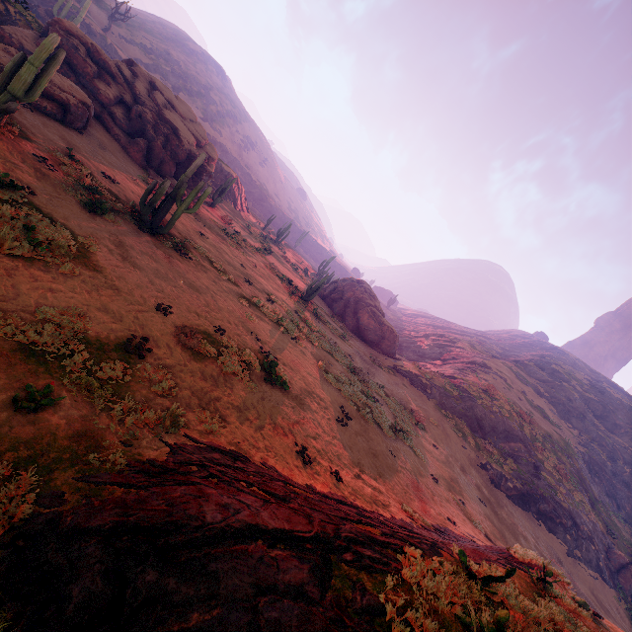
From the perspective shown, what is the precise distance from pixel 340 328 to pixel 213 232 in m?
14.4

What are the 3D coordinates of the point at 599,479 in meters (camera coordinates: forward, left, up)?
(40.78, -36.64, -21.09)

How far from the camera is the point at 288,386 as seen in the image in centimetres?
1078

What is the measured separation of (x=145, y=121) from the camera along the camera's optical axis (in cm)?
2095

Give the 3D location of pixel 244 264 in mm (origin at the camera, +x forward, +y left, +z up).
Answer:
(21312, 4829, 3497)

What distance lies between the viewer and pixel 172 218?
13469mm

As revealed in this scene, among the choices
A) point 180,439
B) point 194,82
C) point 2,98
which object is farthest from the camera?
point 194,82

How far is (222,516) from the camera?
3660 millimetres

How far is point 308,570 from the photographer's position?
327cm

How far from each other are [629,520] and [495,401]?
83.6ft

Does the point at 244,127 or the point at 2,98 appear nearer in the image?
the point at 2,98

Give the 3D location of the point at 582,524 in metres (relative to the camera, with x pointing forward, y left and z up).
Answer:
(27.09, -22.82, -17.91)

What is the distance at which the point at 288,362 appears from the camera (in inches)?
531

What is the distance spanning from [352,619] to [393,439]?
13951 mm

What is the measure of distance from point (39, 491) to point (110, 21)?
231 ft

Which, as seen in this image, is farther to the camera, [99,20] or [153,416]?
[99,20]

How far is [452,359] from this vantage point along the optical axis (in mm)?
47688

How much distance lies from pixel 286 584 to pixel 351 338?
1090 inches

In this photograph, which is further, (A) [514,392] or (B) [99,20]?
(B) [99,20]

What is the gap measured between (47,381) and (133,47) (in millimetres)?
78583

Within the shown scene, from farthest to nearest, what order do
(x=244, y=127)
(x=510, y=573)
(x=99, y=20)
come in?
1. (x=244, y=127)
2. (x=99, y=20)
3. (x=510, y=573)

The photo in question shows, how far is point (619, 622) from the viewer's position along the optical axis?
851 inches

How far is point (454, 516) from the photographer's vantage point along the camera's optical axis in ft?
44.4
